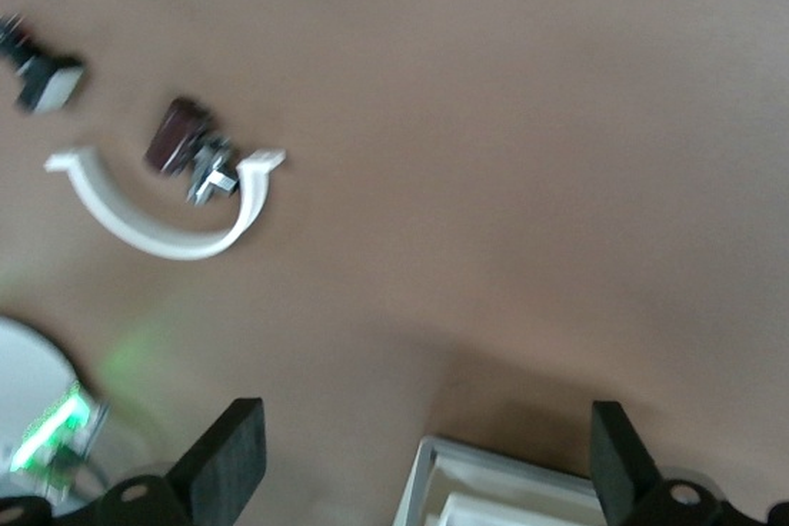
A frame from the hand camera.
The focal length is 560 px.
Query: Current distance from fingertips to the white C-shaped clip in centimeters?
Result: 43 cm
